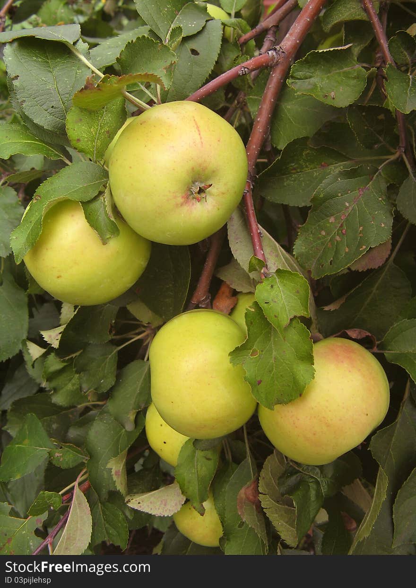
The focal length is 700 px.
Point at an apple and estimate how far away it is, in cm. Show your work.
Pixel: (178, 172)
Edge pixels: (152, 241), (203, 106)
Size in the image = sqrt((203 - 152)^2 + (241 - 106)^2) = 144 px
True size ≈ 7.2 cm
Distance from the camera = focal length * true size / size in the image = 700 * 7.2 / 144 = 35.0 cm
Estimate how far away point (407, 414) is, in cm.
43.4
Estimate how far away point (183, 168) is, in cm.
34.4
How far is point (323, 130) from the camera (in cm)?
41.8
